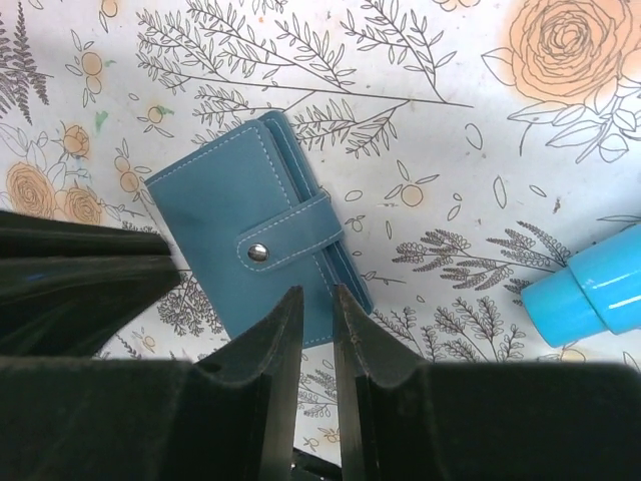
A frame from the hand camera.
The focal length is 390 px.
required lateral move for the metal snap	left
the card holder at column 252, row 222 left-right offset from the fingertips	left by 0.03 metres
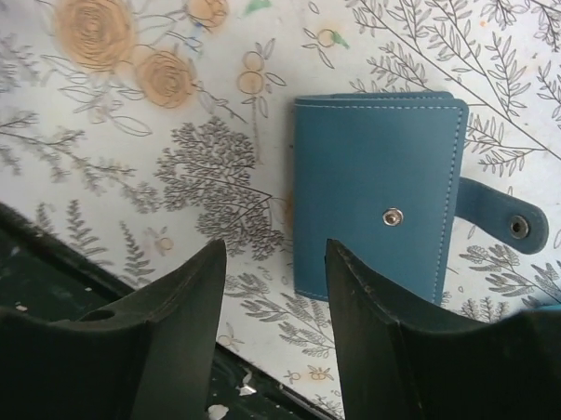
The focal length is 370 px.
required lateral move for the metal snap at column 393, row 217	right
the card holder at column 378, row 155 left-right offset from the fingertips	right by 0.04 metres
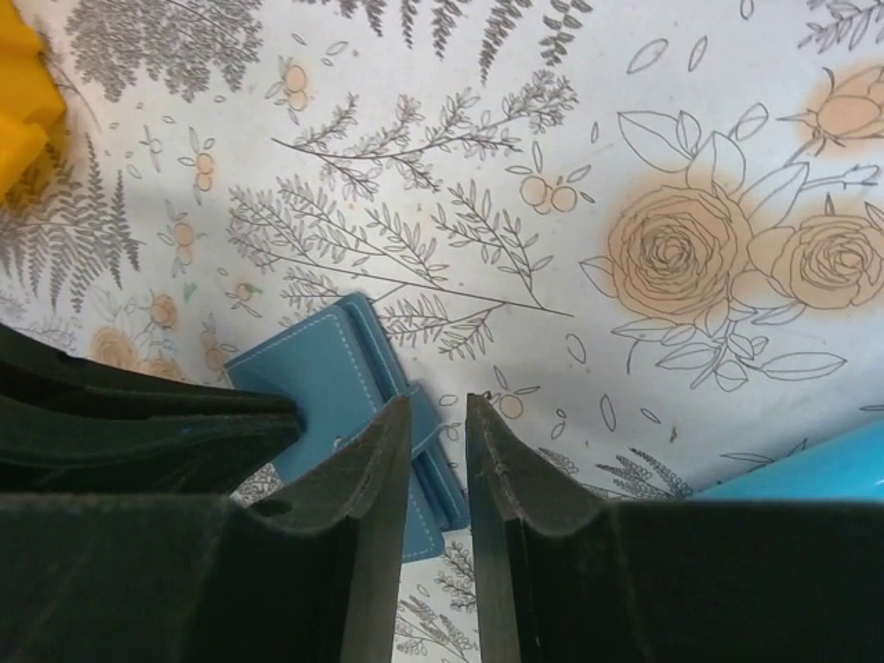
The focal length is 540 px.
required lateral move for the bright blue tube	right
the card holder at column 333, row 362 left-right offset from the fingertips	left by 0.04 metres
